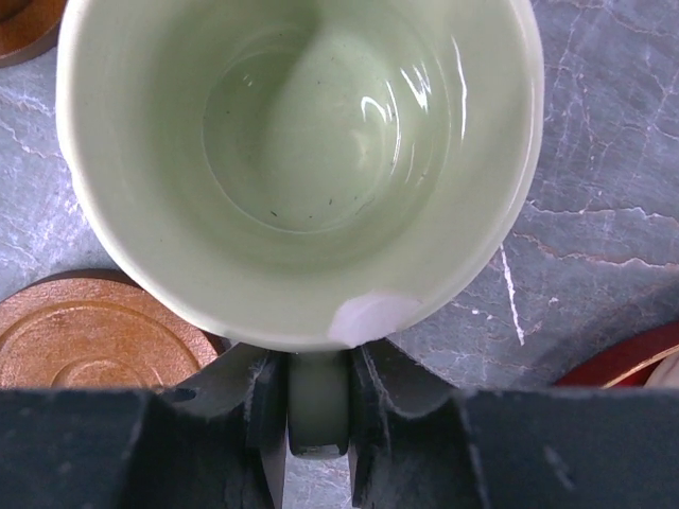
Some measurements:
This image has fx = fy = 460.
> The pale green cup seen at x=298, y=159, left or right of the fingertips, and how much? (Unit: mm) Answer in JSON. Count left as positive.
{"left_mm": 6}
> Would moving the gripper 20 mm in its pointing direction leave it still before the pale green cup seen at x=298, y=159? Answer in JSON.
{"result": true}
